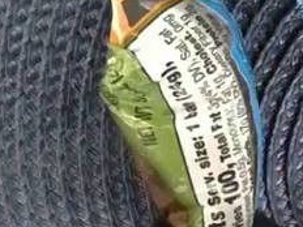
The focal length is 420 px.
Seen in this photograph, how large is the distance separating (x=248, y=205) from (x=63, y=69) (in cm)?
5.1

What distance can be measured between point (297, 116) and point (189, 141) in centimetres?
3.6

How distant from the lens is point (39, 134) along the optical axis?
10.3cm

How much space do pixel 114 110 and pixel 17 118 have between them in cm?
3.0

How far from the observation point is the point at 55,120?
102 millimetres

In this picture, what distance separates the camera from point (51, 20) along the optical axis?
98 millimetres

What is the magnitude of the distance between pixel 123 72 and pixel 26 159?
0.04 m

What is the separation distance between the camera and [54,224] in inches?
4.22

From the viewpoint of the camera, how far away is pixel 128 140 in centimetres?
8.5

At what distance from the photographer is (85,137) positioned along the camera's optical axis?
0.10 metres

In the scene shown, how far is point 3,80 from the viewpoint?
0.10 metres

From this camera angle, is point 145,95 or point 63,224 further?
point 63,224

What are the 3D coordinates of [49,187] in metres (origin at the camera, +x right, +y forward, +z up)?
(-0.025, 0.106, -0.018)

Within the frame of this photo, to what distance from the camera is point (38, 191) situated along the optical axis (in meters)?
0.11

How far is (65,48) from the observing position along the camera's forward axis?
100 mm

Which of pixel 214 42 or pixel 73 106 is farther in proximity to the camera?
pixel 73 106

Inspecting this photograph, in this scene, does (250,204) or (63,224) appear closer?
(250,204)

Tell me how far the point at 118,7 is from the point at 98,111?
0.090 feet

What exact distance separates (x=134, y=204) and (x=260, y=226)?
3.3 cm

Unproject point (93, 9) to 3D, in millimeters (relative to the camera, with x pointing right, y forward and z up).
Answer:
(-13, 98, 23)

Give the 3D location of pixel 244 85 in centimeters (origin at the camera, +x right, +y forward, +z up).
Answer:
(1.8, 8.1, 0.5)
